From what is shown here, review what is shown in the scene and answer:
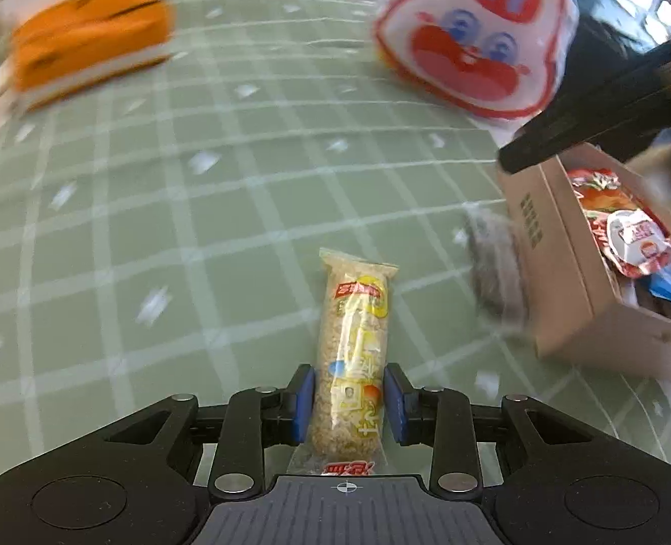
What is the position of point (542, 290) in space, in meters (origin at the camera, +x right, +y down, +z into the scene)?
(0.134, 0.011, 0.221)

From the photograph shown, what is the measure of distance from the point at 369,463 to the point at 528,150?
14.2cm

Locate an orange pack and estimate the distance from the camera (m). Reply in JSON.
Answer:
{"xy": [90, 42], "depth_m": 0.233}

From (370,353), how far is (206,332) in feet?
0.26

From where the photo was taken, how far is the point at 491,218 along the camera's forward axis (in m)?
0.28

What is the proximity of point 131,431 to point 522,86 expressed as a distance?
433mm

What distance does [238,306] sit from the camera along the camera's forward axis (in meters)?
0.18

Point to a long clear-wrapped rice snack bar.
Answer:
[352, 322]

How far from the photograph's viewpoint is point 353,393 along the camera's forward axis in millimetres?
136

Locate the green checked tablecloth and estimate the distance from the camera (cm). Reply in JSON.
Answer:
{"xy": [167, 210], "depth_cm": 20.8}

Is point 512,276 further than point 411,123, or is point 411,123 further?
point 411,123

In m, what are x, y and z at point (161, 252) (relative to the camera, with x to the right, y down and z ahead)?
(-0.094, -0.011, 0.191)

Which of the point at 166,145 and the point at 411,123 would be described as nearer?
the point at 166,145

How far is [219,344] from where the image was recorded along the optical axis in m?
0.17

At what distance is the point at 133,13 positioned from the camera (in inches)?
9.87

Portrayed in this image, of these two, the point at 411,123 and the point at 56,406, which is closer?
the point at 56,406

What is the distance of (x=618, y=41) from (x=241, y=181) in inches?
87.84

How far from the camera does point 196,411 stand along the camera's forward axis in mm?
90

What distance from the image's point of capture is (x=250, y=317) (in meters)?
0.18

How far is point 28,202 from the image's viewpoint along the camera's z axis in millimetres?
186

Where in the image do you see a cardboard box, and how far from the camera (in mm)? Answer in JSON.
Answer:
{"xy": [563, 272], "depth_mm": 203}
